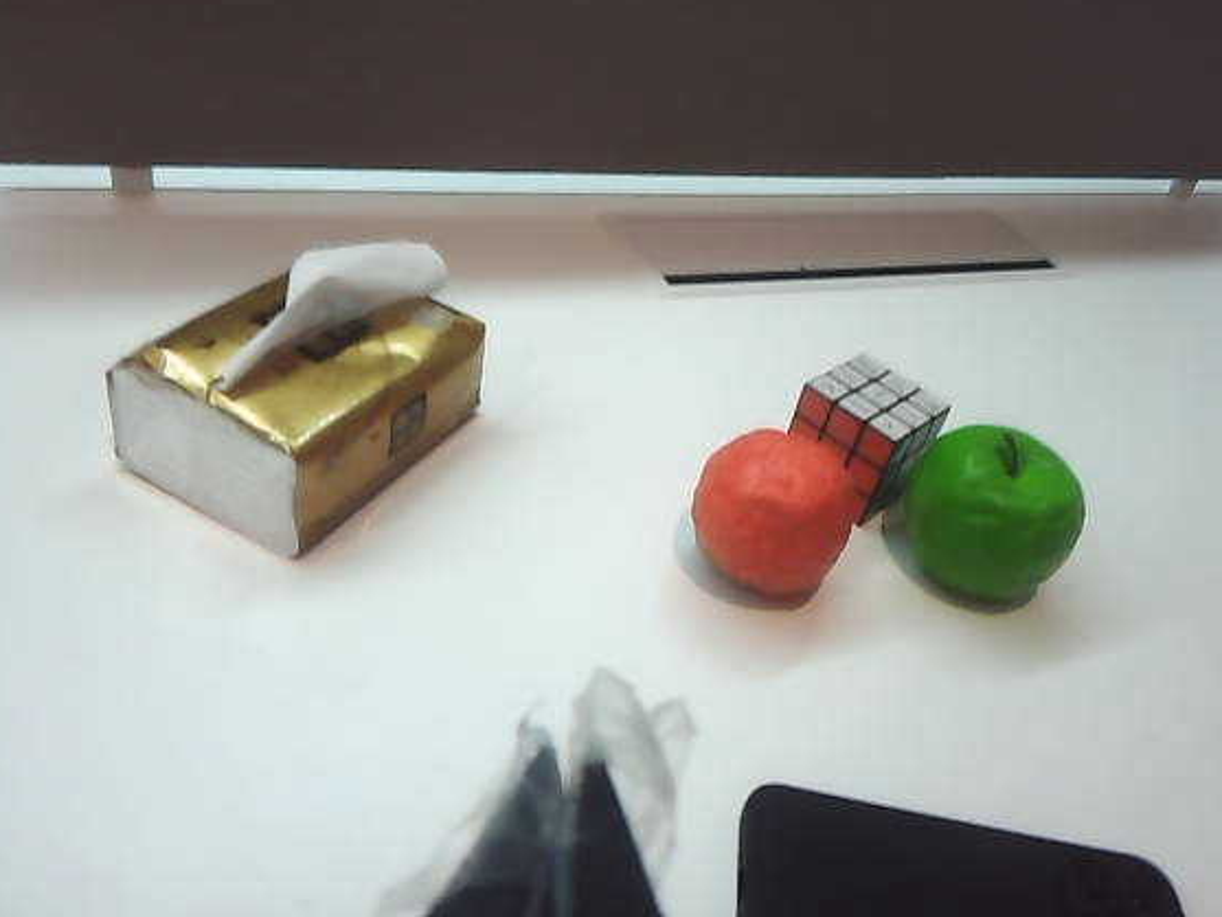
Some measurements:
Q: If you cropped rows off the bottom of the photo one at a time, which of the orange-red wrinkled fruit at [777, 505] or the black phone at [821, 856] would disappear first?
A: the black phone
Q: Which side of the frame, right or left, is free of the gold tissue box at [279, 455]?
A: right
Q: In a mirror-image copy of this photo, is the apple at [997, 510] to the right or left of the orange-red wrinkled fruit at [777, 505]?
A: left
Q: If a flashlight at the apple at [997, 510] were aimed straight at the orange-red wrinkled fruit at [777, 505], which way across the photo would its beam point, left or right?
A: left
